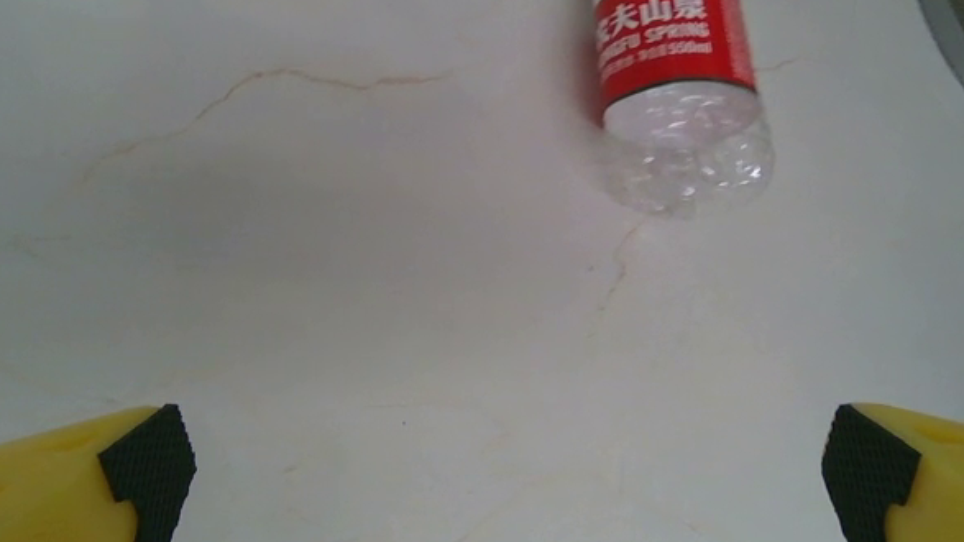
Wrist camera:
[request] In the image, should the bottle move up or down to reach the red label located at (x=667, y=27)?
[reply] Up.
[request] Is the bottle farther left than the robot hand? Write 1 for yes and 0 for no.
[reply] 0
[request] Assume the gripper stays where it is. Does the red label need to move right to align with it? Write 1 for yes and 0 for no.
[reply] 0
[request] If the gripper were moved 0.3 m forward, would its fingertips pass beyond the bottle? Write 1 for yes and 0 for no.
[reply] 1
